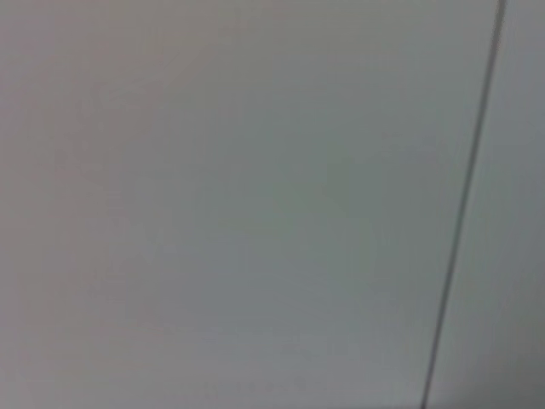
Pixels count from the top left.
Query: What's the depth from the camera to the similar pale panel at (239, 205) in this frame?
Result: Around 29.9 cm.
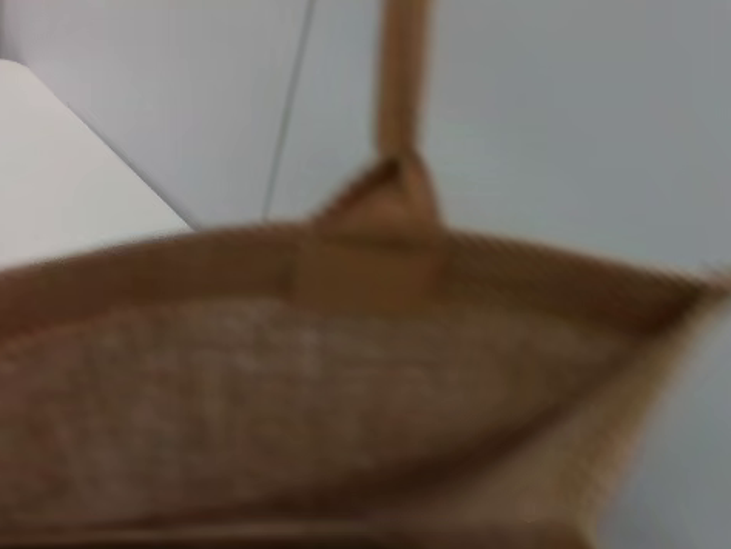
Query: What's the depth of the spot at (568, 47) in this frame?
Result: Around 43.3 cm.
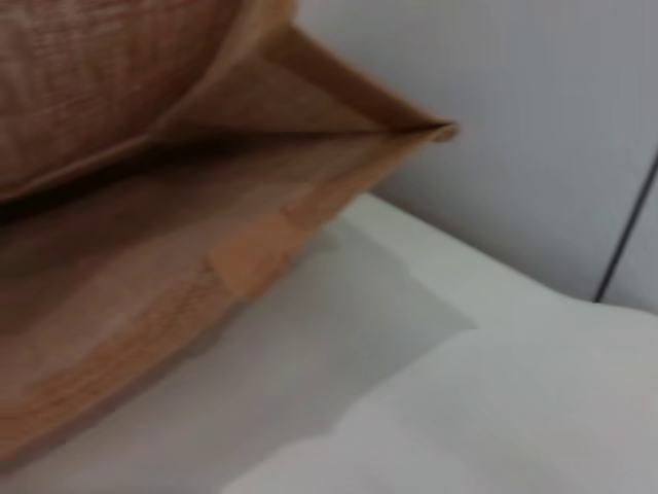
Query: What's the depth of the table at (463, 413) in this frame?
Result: Around 29.7 cm.
